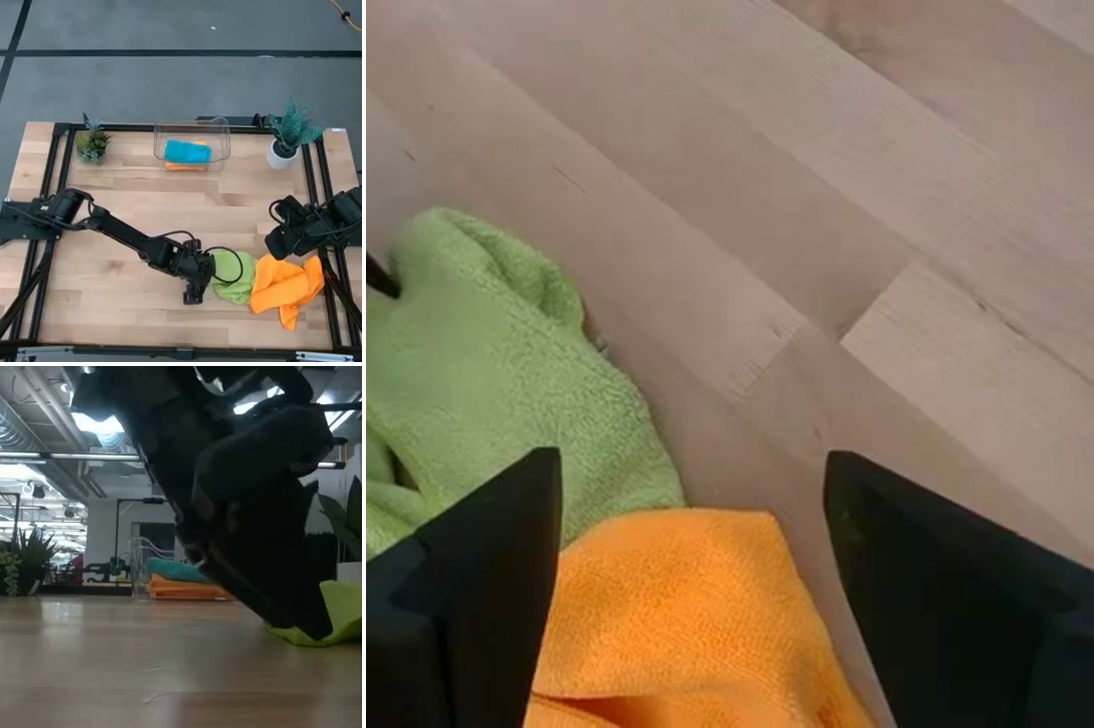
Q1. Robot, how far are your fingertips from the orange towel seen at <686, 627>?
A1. About 6 in.

